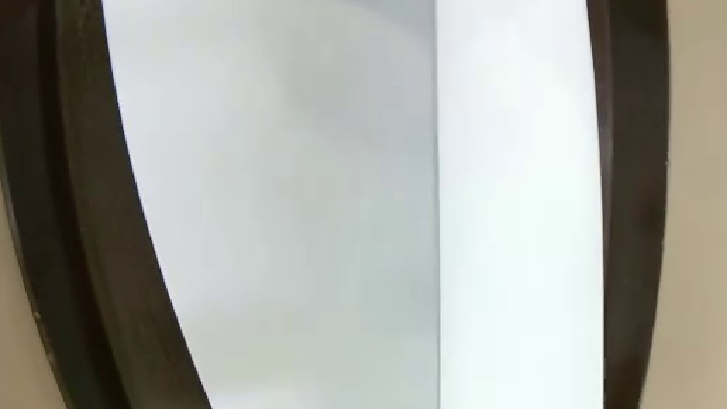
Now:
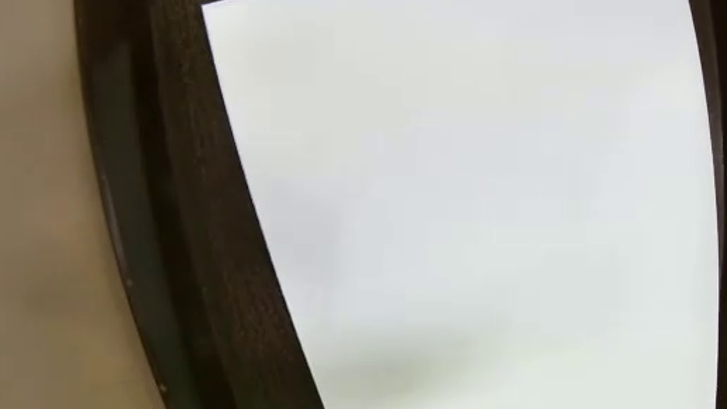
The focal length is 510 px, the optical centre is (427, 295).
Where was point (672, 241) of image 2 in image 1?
[552, 209]
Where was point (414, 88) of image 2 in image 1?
[285, 45]
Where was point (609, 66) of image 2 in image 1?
[488, 33]
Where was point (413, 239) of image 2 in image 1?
[277, 188]
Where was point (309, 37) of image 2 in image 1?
out of view
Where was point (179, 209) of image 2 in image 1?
[64, 153]
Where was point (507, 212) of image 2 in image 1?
[373, 167]
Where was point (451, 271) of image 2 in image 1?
[314, 222]
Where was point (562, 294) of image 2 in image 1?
[430, 252]
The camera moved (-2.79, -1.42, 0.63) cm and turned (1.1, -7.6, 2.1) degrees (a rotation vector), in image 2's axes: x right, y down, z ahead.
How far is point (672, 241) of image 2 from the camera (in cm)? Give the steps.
Same point in image 1: (552, 209)
Lens distortion: too large to triangulate
Estimated depth ≈ 22.7 cm
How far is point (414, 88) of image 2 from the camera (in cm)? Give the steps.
Same point in image 1: (285, 45)
Lens distortion: too large to triangulate
Estimated depth ≈ 16.6 cm
